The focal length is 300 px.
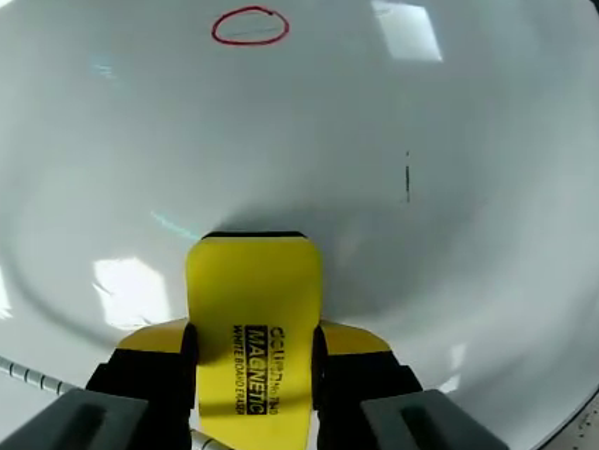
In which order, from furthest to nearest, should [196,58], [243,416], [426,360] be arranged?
[426,360], [196,58], [243,416]

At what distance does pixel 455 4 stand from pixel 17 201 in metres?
0.291

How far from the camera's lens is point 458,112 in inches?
5.35

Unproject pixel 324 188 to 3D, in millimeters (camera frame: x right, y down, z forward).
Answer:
(11, -16, 130)

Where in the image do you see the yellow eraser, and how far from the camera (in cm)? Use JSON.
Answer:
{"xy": [254, 329], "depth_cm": 9.5}

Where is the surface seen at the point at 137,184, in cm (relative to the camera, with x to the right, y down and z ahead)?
(-7.3, -1.8, 11.9)

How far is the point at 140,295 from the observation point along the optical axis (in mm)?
124

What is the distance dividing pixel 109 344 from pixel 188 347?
8.2 centimetres

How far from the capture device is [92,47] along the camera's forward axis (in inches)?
4.23

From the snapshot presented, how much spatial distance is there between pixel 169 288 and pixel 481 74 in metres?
0.206

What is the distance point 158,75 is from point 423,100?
0.131 m

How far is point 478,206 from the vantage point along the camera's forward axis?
0.465 ft

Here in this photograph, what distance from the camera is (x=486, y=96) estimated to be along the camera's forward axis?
138mm

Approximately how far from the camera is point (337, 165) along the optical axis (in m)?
0.130

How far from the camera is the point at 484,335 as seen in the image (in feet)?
0.496

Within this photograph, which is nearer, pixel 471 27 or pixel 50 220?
pixel 50 220

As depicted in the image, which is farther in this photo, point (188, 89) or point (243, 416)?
point (188, 89)

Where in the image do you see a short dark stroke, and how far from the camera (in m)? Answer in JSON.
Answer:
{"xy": [406, 178], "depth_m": 0.134}

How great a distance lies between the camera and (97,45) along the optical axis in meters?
0.108
